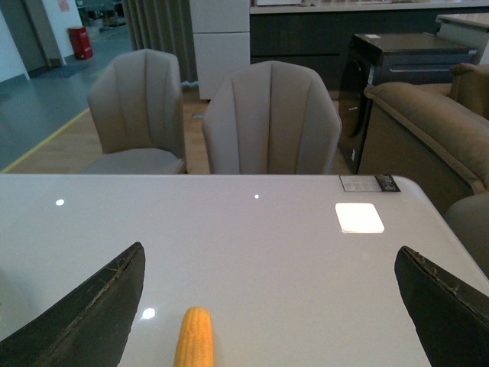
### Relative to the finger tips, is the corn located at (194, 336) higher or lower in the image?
The corn located at (194, 336) is lower in the image.

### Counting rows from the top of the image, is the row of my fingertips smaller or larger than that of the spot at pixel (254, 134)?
The row number is larger for the fingertips.

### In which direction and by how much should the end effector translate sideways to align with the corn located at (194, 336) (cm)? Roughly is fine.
From here, 7cm left.

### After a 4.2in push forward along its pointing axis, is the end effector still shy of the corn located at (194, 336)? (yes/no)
Yes

